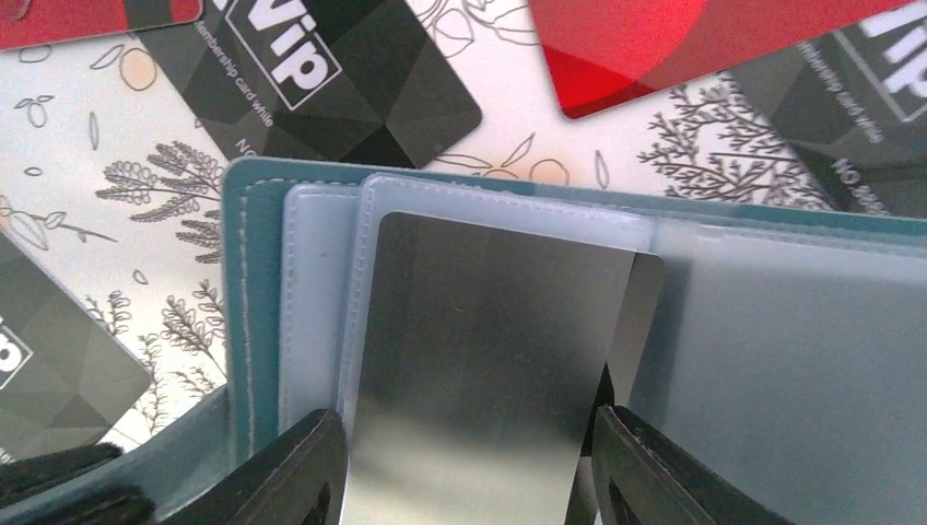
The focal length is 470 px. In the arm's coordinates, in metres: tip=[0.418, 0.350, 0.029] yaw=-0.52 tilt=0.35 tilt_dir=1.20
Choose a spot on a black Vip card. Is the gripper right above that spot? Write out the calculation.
Black Vip card: at (317, 81)
Where the gripper would land: (475, 433)
Offset right in the image ≈ -0.035 m
Offset up in the image ≈ 0.075 m
Image right, in the arm's axes = (cos(yaw), sin(yaw)) = (cos(-0.52), sin(-0.52)) = (0.868, -0.497)
Image up, in the arm's axes = (-sin(yaw), cos(yaw)) = (0.497, 0.868)
Move = offset right · image right + offset up · image up = -0.035 · (0.868, -0.497) + 0.075 · (0.497, 0.868) = (0.007, 0.082) m
Goal = tip + move = (0.418, 0.350) + (0.007, 0.082) = (0.425, 0.432) m
Length of the move = √(0.007² + 0.082²) = 0.082 m
Lined up (within 0.02 m)? 0.082 ≥ 0.02, so no
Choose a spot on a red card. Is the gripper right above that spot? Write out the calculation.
Red card: at (625, 48)
Where the gripper would land: (475, 433)
Offset right in the image ≈ 0.032 m
Offset up in the image ≈ 0.078 m
Image right, in the arm's axes = (cos(yaw), sin(yaw)) = (cos(-0.52), sin(-0.52)) = (0.868, -0.497)
Image up, in the arm's axes = (-sin(yaw), cos(yaw)) = (0.497, 0.868)
Move = offset right · image right + offset up · image up = 0.032 · (0.868, -0.497) + 0.078 · (0.497, 0.868) = (0.067, 0.052) m
Goal = tip + move = (0.418, 0.350) + (0.067, 0.052) = (0.485, 0.402) m
Length of the move = √(0.067² + 0.052²) = 0.085 m
Lined up (within 0.02 m)? 0.085 ≥ 0.02, so no
